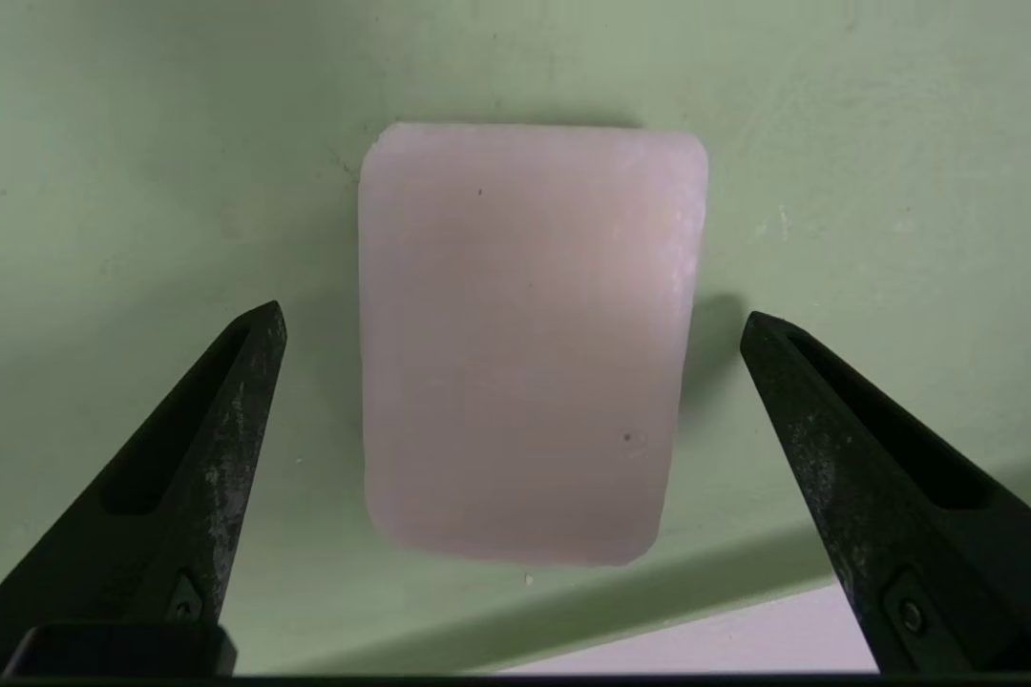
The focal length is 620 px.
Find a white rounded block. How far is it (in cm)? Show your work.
Pixel: (522, 344)
Edges: (520, 562), (535, 125)
Span in the image = √((535 - 520)² + (562 - 125)²) = 437 px
Real span ≈ 8.0 cm
Distance from the camera = focal length × real span / span in the image = 620 × 8.0 / 437 = 11.4 cm
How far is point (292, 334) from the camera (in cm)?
14.0
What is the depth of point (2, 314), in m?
0.146
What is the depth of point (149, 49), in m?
0.124
